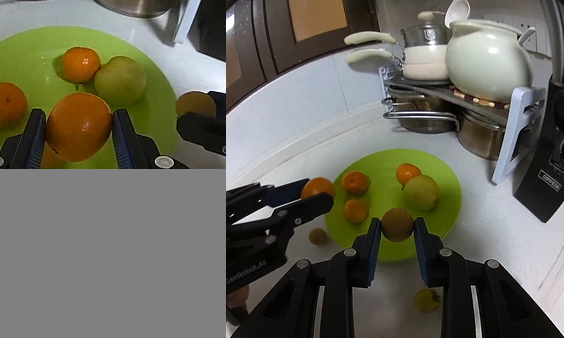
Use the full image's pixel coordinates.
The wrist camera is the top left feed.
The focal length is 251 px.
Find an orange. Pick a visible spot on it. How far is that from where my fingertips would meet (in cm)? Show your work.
Where the fingertips would meet: pixel (78, 116), depth ≈ 13.1 cm
Orange: pixel (79, 127), depth ≈ 10.8 cm
Ahead = object depth - fingertip depth = 10.8 - 13.1 = -2.3 cm
Right of the fingertips ≈ 0.0 cm
Down from the fingertips ≈ -0.1 cm
Distance = sqrt(ahead^2 + right^2 + down^2) = sqrt((-2.3)^2 + 0.0^2 + (-0.1)^2) = 2.3 cm
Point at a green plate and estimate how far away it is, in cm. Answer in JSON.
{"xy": [7, 61], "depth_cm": 27.4}
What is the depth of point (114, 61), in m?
0.236
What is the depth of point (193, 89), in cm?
28.4
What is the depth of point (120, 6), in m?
0.378
